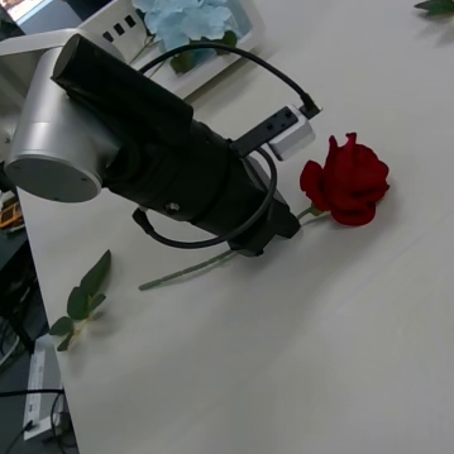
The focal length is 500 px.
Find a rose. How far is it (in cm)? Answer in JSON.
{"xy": [352, 184], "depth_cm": 48.7}
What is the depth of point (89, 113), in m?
0.354
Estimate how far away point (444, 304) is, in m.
0.418
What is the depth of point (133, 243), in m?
0.640
